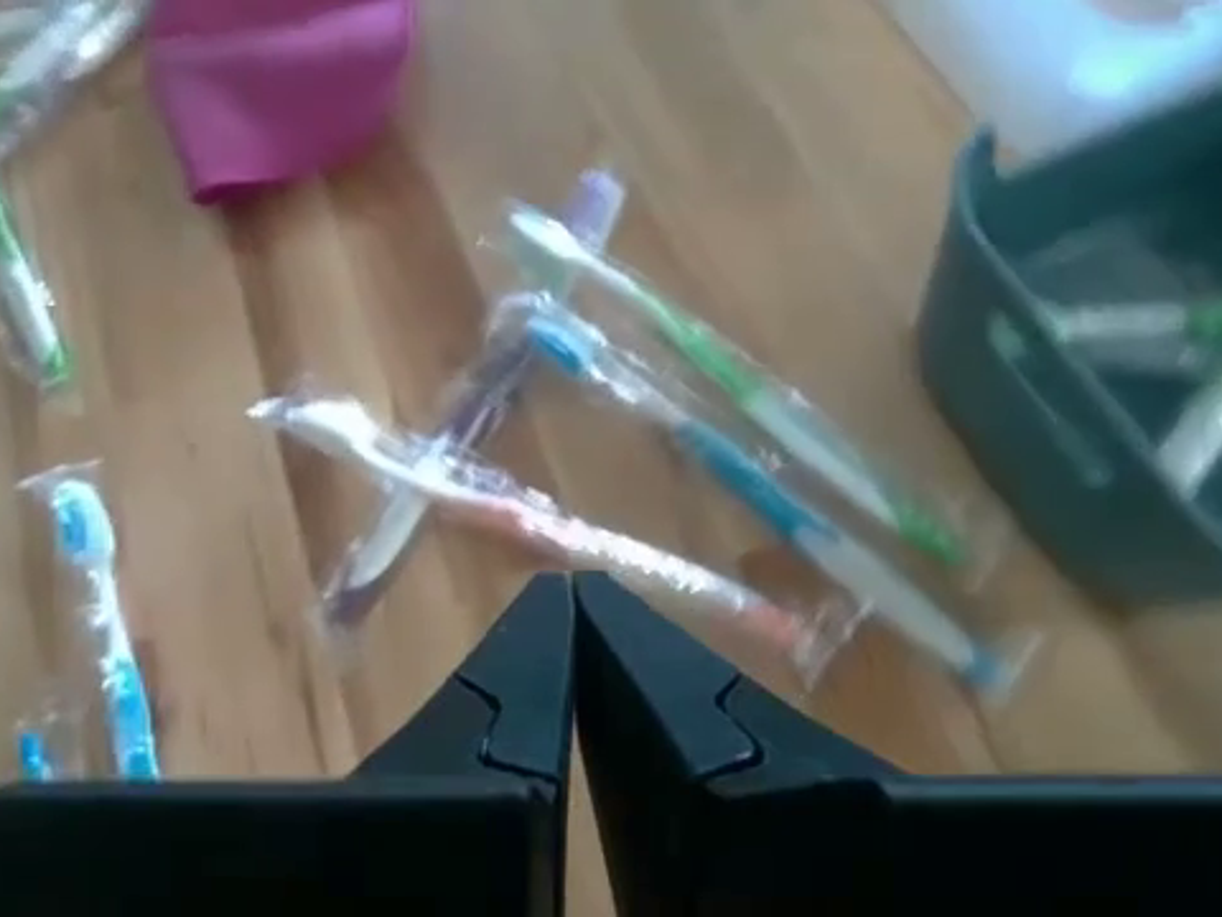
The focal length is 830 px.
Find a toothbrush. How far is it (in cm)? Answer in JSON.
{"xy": [754, 390], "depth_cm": 27.3}
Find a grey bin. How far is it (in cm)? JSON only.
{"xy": [1060, 429], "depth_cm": 20.8}
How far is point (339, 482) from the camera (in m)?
0.288
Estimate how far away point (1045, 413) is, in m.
0.212
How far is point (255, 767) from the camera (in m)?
0.256
